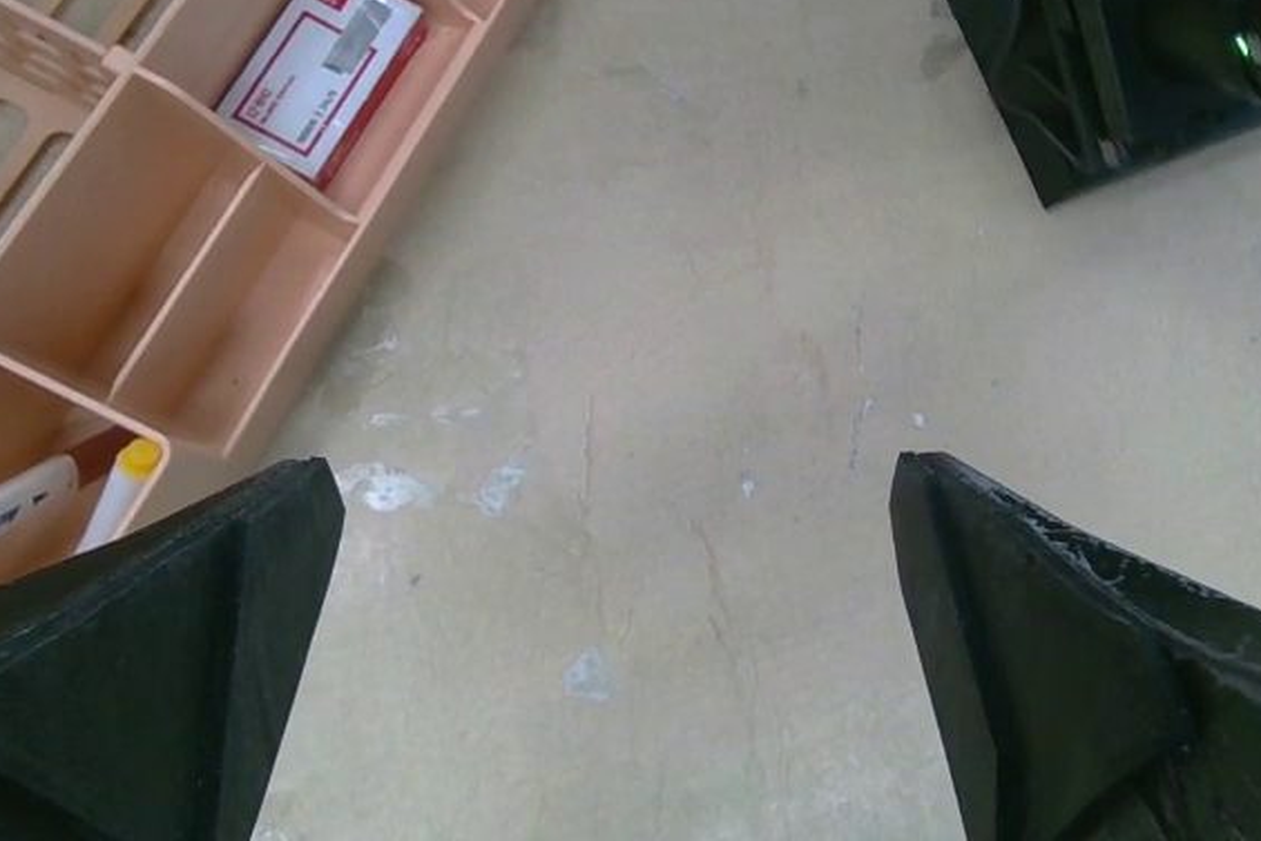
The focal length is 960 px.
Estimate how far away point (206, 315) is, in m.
0.291
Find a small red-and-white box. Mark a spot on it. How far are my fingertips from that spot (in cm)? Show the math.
Where the fingertips would meet: pixel (615, 477), depth ≈ 14.8 cm
Small red-and-white box: pixel (333, 54), depth ≈ 30.7 cm
Forward = object depth − fingertip depth = 30.7 − 14.8 = 15.9 cm
Right of the fingertips ≈ -9.9 cm
Down from the fingertips ≈ -10.9 cm
Straight-line distance = √(forward² + right² + down²) = √(15.9² + (-9.9)² + (-10.9)²) = 21.7 cm
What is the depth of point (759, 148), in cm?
37.2
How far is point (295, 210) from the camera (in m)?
0.307
